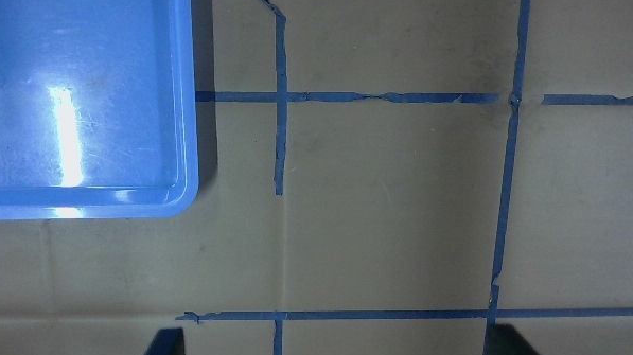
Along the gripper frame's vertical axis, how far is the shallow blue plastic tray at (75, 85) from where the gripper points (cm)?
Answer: The gripper should go 9.4 centimetres up.
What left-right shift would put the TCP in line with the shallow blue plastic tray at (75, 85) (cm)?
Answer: 22.9 centimetres left or so.
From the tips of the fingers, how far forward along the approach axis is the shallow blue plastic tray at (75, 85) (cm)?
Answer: The shallow blue plastic tray at (75, 85): 33.5 centimetres.
